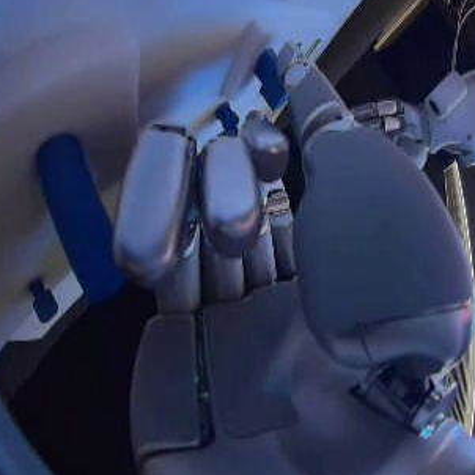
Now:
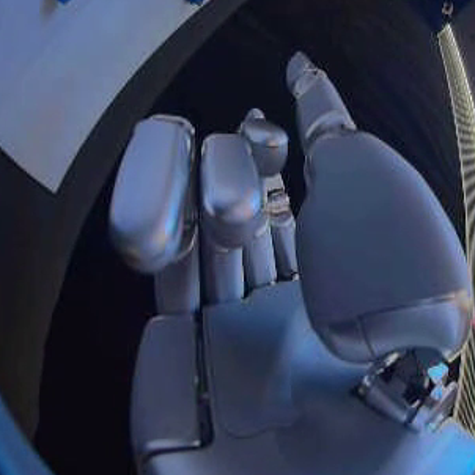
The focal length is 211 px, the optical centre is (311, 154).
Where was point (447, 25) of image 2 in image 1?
[454, 162]
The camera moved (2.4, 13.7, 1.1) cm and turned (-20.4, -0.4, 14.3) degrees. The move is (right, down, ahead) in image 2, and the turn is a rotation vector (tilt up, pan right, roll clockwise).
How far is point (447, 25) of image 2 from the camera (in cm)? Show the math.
Same point in image 1: (454, 162)
Lens distortion: too large to triangulate
Estimated depth ≈ 226.3 cm
